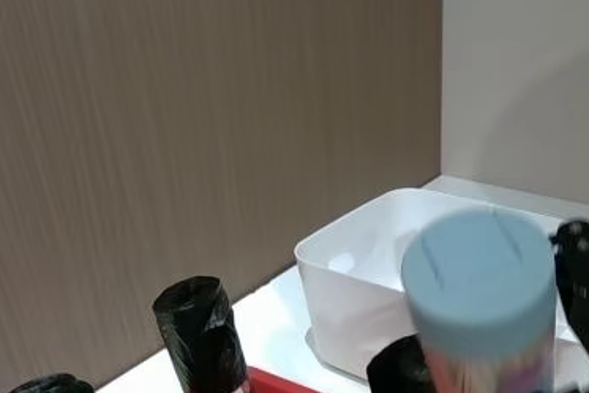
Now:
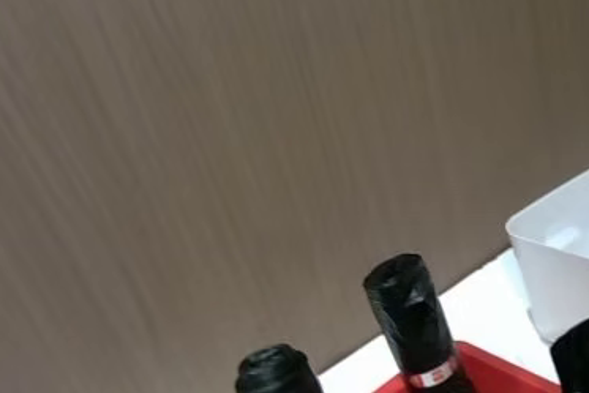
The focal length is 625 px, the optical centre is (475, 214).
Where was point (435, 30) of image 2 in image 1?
[223, 46]
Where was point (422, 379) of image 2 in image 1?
out of view
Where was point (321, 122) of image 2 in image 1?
[88, 127]
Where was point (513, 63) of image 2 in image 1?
[298, 89]
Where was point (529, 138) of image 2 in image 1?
[308, 163]
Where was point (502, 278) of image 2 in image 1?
[275, 302]
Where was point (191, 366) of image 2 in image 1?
out of view
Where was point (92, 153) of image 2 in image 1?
out of view
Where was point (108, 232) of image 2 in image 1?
out of view
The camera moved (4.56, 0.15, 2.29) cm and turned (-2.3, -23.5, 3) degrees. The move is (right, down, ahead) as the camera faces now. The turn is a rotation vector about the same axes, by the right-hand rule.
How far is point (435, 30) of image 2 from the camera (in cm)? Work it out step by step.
Match in image 1: (223, 46)
Lens distortion: small
Without the rotation = (223, 46) rotated by (2.3, 23.5, -3) degrees = (482, 38)
Disparity in x = 482 - 435 = 47 px
Pixels from centre = 482 - 475 = 7 px
Depth = (focal length * move right - pixels from centre * move ahead) / disparity = (625 * 4.56 - 7 * 2.29) / 47 = (2850 - 16.03) / 47 = 2833.97 / 47 = 60.3 cm
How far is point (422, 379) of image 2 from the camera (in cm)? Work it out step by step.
Match in image 1: out of view, so can't triangulate
Estimated depth ~ 40.7 cm
